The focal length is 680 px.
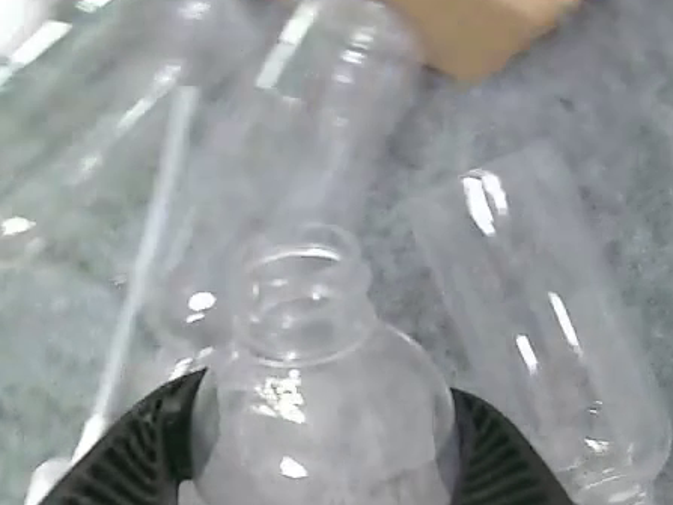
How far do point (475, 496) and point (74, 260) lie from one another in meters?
0.136

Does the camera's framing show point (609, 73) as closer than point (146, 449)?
No

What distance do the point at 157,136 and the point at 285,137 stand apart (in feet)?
0.118

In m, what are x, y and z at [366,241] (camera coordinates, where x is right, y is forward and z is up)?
(0.009, 0.199, 0.003)

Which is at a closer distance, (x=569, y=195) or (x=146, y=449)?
(x=146, y=449)

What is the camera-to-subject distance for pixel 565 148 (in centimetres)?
20.4

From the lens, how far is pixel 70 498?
0.093 m

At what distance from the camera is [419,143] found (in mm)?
201

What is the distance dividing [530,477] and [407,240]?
0.345 ft

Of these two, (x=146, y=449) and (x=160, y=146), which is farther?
(x=160, y=146)

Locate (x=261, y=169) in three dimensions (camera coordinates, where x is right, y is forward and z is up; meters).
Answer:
(-0.021, 0.194, 0.023)

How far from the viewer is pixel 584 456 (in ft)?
0.666

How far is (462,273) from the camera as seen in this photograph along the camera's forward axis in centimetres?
20.1

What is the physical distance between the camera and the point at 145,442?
10.9cm

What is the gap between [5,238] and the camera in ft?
0.621

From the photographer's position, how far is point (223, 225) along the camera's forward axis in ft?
0.632

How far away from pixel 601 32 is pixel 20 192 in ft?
0.565
